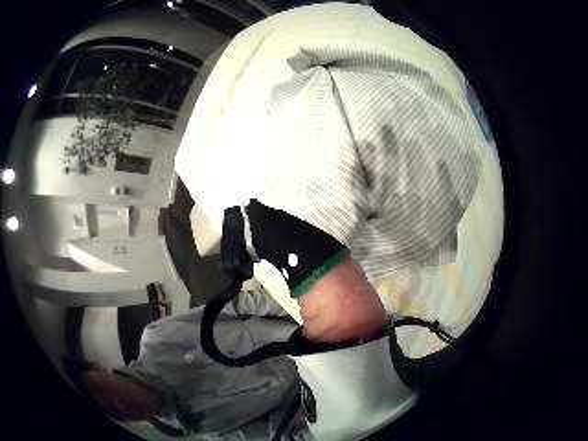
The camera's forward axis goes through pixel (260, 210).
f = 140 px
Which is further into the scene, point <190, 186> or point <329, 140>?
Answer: Point <190, 186> is deeper.
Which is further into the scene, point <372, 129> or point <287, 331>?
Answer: Point <287, 331> is deeper.
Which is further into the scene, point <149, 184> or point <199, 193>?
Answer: Point <149, 184> is deeper.
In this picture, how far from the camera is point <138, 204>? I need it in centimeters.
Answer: It's about 232.0 centimeters away.
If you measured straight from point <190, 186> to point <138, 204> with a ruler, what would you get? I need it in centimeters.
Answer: 290.4 centimeters or so.
